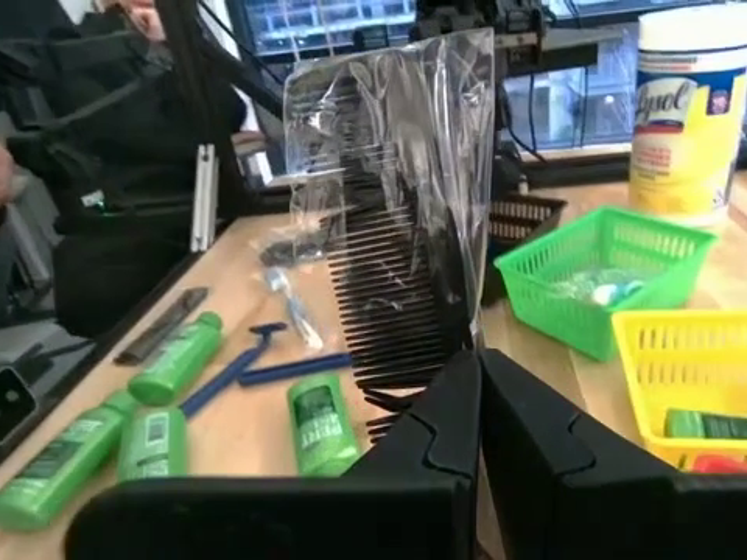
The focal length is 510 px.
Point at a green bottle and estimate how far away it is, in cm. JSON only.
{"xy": [33, 497], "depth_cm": 28.7}
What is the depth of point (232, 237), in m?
0.66
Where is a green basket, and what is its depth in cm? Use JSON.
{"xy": [615, 238], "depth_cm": 47.4}
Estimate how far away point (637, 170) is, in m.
0.55
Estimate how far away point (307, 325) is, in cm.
44.5
